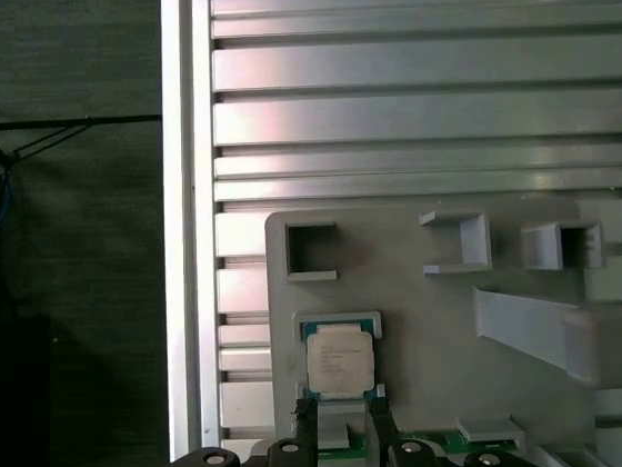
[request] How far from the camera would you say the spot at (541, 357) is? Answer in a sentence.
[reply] The spot at (541, 357) appears at a camera distance of 0.214 meters.
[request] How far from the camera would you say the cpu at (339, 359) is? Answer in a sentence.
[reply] The cpu at (339, 359) appears at a camera distance of 0.285 meters.
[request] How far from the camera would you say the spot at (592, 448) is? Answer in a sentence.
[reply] The spot at (592, 448) appears at a camera distance of 0.292 meters.
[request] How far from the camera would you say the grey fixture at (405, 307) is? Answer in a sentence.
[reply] The grey fixture at (405, 307) appears at a camera distance of 0.301 meters.
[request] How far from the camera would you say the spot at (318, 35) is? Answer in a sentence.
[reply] The spot at (318, 35) appears at a camera distance of 0.324 meters.
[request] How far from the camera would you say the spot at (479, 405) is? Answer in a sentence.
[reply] The spot at (479, 405) appears at a camera distance of 0.295 meters.
